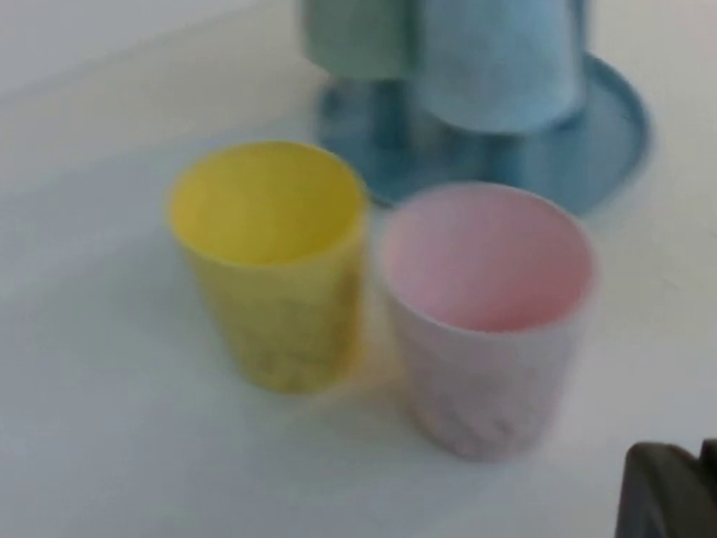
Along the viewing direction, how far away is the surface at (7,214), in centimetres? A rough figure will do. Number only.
48
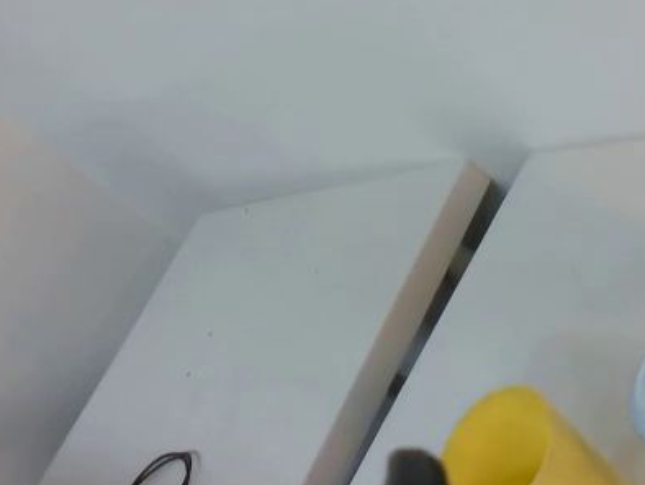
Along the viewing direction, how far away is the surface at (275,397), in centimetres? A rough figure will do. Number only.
93
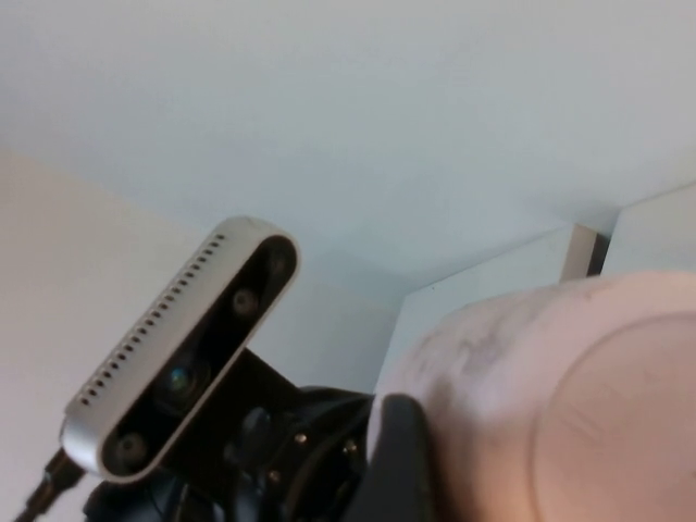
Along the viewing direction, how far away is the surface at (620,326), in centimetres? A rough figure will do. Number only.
10
